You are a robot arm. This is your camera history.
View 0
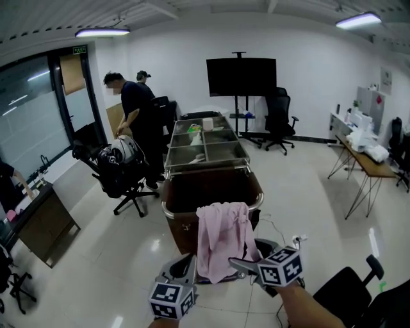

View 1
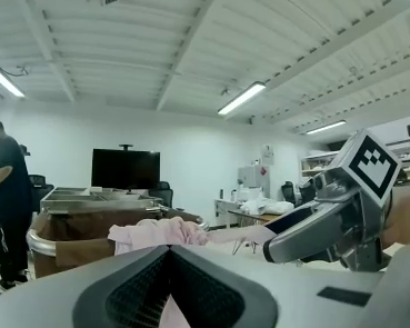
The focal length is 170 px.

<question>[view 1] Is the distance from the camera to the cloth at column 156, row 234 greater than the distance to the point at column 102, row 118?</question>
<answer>no</answer>
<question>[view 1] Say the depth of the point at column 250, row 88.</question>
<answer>2.52 metres</answer>
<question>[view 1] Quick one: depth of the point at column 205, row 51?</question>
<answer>2.16 metres</answer>
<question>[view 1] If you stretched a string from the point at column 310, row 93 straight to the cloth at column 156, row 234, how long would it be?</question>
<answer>4.35 metres</answer>
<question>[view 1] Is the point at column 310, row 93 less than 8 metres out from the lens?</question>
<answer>yes</answer>
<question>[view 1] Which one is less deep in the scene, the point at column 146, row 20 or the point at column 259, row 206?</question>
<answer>the point at column 146, row 20</answer>
